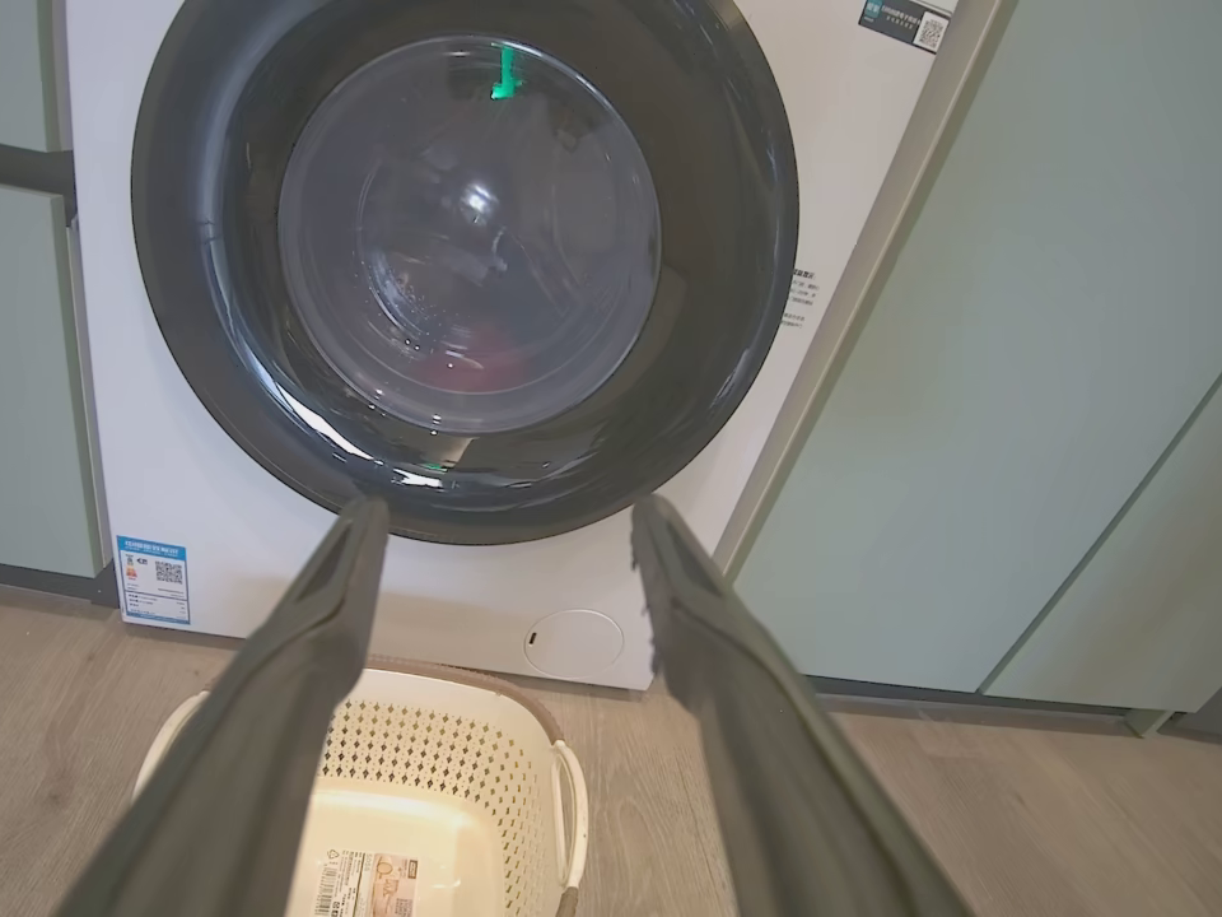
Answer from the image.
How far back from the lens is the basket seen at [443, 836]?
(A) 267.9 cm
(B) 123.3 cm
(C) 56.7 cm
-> C
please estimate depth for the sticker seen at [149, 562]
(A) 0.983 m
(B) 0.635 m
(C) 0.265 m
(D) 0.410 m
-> B
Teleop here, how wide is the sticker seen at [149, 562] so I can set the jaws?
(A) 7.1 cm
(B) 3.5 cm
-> A
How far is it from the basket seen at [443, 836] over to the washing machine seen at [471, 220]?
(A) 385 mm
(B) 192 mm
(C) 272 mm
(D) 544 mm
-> D
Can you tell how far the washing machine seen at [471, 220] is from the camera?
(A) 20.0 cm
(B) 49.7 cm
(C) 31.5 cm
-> B
